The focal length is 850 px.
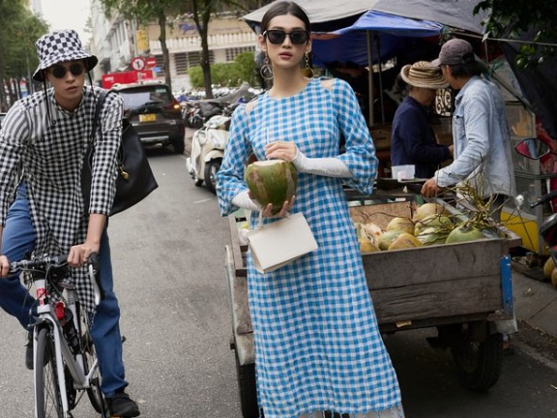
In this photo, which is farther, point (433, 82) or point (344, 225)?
point (433, 82)

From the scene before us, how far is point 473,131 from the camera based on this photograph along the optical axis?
5.39 metres

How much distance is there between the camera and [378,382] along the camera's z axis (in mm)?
3345

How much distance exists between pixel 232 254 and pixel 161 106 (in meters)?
17.1

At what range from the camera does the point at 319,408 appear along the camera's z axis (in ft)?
11.3

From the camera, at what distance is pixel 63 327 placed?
404 cm

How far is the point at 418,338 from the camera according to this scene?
5890mm

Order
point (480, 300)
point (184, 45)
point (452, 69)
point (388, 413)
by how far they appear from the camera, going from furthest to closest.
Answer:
point (184, 45)
point (452, 69)
point (480, 300)
point (388, 413)

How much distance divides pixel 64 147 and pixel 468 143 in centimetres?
257

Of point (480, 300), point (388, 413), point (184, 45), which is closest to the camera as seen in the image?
point (388, 413)

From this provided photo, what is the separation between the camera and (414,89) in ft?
21.4

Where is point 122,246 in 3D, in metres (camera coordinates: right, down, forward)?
(-1.89, 0.45, 10.32)

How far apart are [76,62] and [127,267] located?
5.27m

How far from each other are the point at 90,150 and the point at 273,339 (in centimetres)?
146

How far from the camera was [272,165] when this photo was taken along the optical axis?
3176 millimetres

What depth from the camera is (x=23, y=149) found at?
4087mm

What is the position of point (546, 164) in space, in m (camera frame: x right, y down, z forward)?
(2.29, -0.37, 7.26)

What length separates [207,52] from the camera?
88.7ft

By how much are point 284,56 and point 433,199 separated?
204 cm

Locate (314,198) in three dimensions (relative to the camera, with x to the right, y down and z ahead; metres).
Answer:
(0.15, -0.04, 3.41)

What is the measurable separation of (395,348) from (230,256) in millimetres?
1542

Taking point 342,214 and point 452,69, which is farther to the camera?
point 452,69

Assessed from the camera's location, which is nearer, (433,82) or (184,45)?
(433,82)
